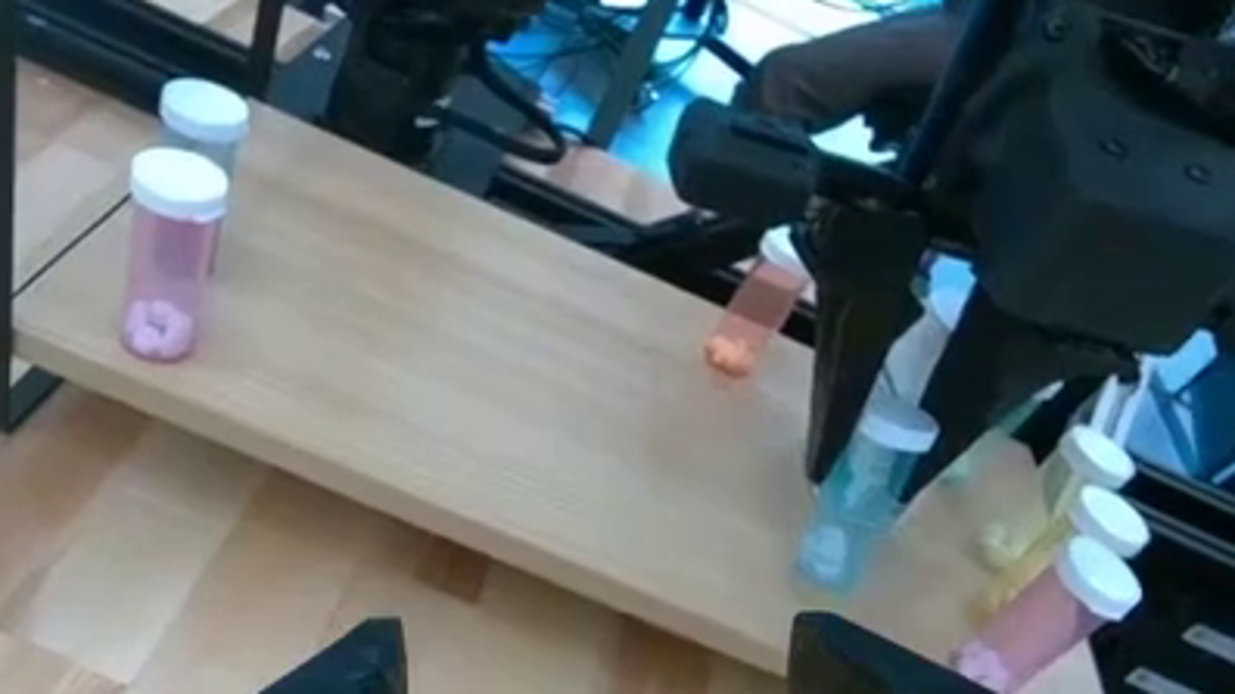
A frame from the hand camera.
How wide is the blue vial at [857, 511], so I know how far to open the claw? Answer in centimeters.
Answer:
Maybe 2.8 cm.
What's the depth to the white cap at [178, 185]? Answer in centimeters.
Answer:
I'd say 27.9 cm.
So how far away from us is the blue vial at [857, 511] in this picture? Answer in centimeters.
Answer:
Somewhere near 32.9 cm.
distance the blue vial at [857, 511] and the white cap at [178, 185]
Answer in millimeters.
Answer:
I get 231 mm.
